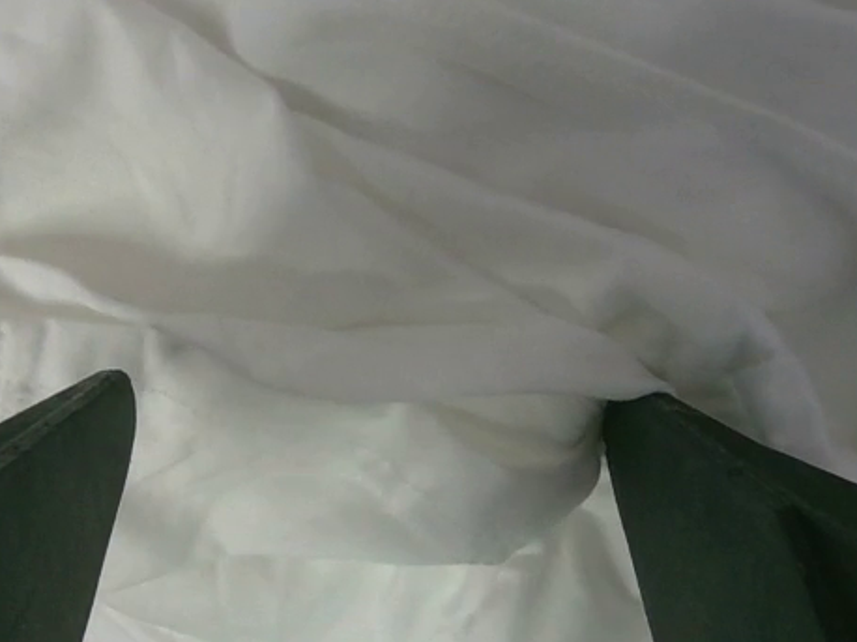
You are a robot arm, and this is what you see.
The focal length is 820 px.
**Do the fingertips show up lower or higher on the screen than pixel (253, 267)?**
lower

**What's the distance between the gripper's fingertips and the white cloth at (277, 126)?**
5.0 cm

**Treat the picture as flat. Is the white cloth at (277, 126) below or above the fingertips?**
above

